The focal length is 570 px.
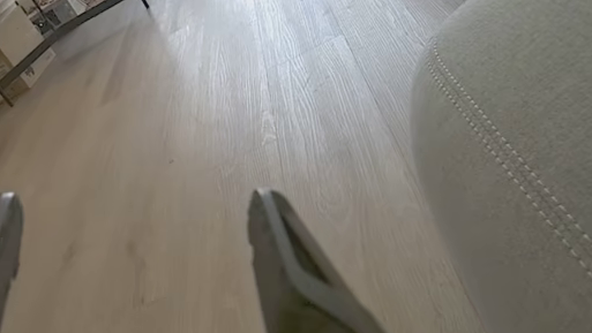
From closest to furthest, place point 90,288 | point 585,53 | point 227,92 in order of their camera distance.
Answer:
point 585,53 → point 90,288 → point 227,92

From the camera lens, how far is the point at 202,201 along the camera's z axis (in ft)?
3.488

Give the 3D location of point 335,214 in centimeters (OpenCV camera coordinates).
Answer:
(5.1, 7.0, 89.2)

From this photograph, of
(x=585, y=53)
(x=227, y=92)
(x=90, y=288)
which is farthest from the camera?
(x=227, y=92)

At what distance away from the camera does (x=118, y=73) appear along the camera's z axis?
186.8cm

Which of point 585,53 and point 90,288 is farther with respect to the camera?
point 90,288

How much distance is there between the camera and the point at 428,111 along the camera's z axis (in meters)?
0.423

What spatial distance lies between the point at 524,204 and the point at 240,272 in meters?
0.612

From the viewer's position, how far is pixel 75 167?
144.8cm

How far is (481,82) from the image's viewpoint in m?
0.378

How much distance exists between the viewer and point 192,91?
145.8cm

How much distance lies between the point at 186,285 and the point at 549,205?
0.691 metres

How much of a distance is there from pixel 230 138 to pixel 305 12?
48.5cm

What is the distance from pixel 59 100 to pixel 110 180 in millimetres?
828

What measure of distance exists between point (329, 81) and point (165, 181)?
384mm

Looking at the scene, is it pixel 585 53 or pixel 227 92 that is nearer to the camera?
pixel 585 53

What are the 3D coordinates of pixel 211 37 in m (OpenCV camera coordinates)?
(-0.240, -0.378, 1.680)

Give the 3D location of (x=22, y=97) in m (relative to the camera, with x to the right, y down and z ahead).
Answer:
(-1.146, -0.285, 2.259)

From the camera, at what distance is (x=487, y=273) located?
343 millimetres

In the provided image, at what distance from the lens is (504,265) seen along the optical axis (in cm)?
32.2

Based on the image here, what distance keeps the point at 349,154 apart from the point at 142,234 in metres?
0.406

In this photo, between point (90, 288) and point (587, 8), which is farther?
point (90, 288)

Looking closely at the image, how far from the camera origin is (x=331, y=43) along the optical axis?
1.307 m
